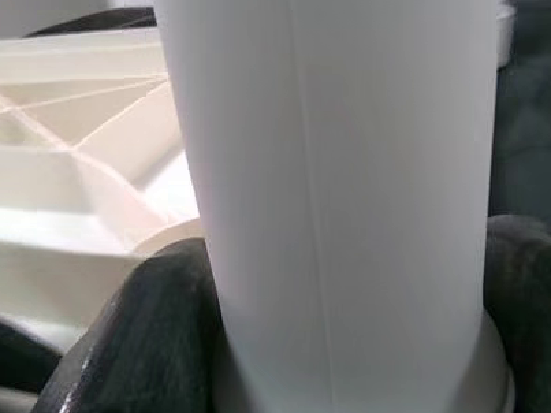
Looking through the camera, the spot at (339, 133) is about 2.2 inches away.
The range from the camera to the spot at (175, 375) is 2.5 inches.
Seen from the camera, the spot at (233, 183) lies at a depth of 2.4 inches.
